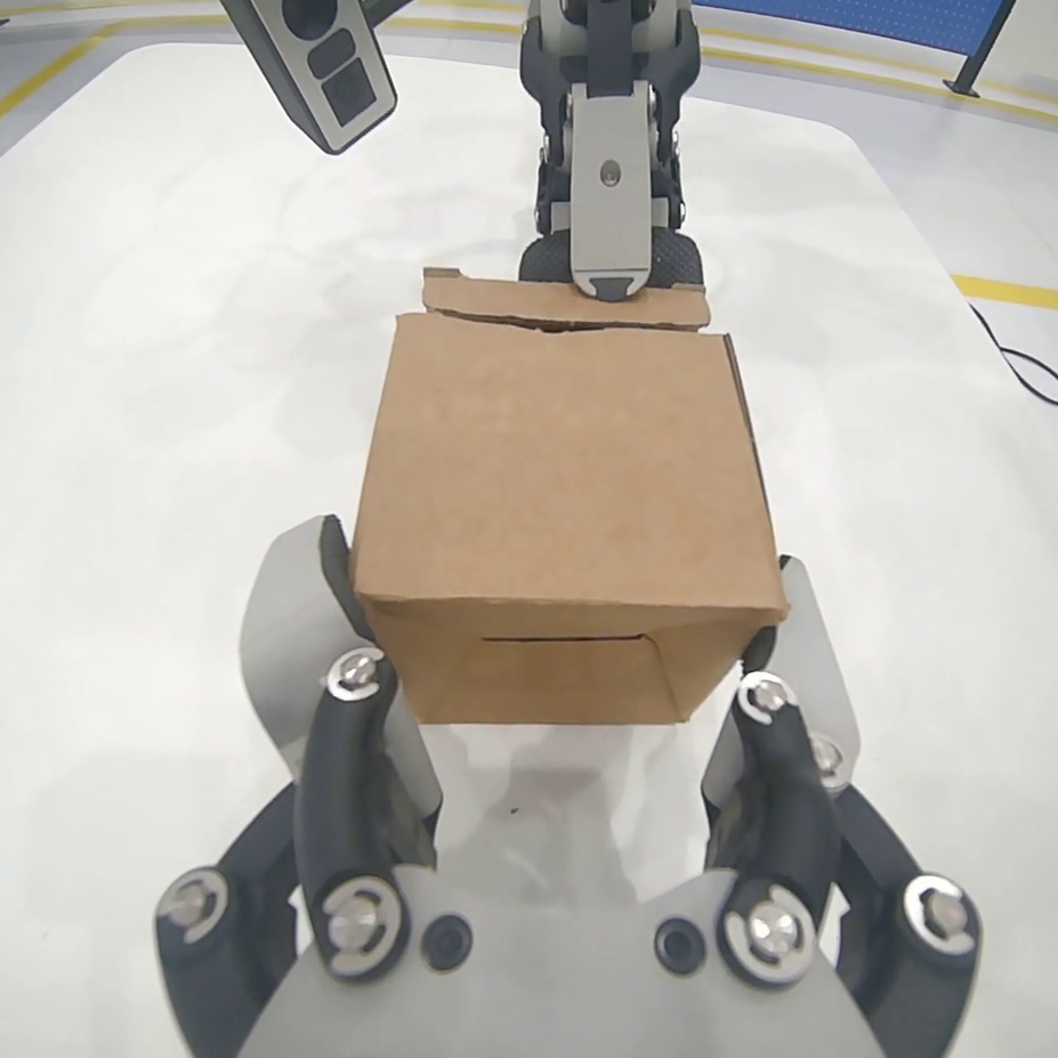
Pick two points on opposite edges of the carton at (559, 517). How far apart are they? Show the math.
Real size ~ 7.7 cm
Edge pixels: (358, 516), (771, 519)
Size in pixels = sqrt((771 - 358)**2 + (519 - 516)**2) = 413 px
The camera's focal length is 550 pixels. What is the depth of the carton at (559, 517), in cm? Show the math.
Distance from the camera = focal length * real size / size in pixels = 550 * 7.7 / 413 = 10.3 cm
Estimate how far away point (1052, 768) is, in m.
0.174
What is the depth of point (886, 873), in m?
0.075
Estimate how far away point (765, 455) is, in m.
0.234
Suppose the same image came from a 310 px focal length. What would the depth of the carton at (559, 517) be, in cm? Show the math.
Distance from the camera = focal length * real size / size in pixels = 310 * 7.7 / 413 = 5.8 cm
